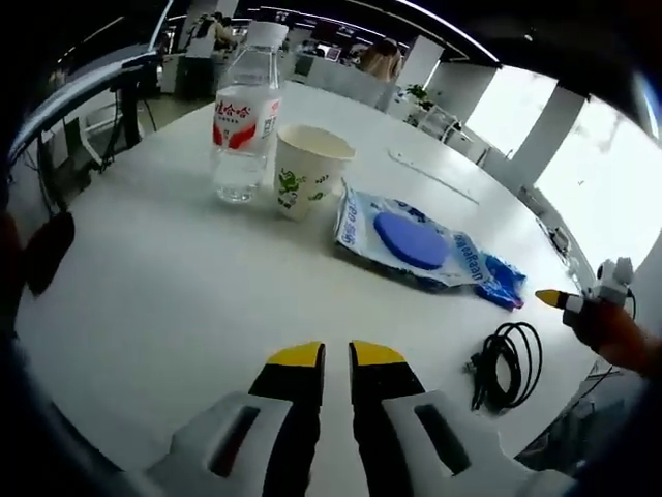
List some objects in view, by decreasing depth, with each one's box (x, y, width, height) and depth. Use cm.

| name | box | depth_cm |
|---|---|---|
| green potted plant | [405, 85, 29, 26] | 274.7 |
| blue wet wipes pack | [334, 183, 191, 127] | 24.4 |
| white paper cup | [274, 125, 82, 96] | 16.4 |
| black coiled cable | [471, 322, 72, 89] | 14.6 |
| clear plastic water bottle | [211, 22, 77, 181] | 12.5 |

